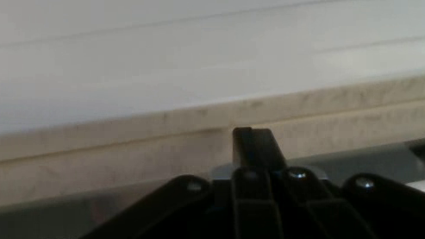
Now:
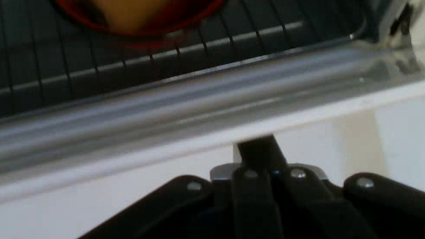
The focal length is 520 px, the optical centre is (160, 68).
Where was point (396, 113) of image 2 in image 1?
out of view
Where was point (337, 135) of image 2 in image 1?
out of view
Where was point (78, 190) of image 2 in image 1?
out of view
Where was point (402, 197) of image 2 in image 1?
on the gripper
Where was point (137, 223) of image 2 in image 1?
on the gripper
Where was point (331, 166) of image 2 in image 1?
out of view
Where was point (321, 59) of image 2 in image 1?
out of view
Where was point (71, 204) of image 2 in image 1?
out of view
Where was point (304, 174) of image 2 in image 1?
on the gripper
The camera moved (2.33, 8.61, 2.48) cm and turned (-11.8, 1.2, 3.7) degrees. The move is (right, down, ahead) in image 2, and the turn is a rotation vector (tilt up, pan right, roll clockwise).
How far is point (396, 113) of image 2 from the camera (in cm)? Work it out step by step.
Same point in image 1: out of view, so can't triangulate
Depth by eye ≈ 46.1 cm
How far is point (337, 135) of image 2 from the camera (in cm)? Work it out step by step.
Same point in image 1: out of view, so can't triangulate
Depth by eye ≈ 45.0 cm
